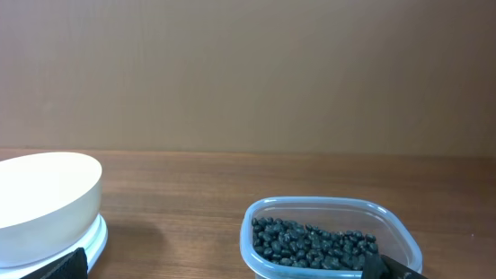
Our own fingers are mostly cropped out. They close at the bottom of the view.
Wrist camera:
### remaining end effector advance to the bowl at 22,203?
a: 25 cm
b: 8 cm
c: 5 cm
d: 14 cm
a

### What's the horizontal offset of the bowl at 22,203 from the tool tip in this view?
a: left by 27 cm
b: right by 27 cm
a

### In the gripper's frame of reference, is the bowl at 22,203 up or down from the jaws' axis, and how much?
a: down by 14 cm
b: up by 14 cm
a

